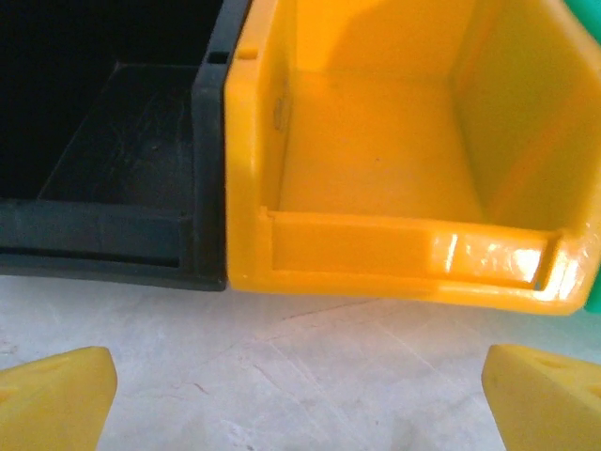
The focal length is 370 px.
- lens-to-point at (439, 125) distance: 8.5 inches.
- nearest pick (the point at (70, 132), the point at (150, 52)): The point at (70, 132).
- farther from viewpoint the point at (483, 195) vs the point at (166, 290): The point at (483, 195).
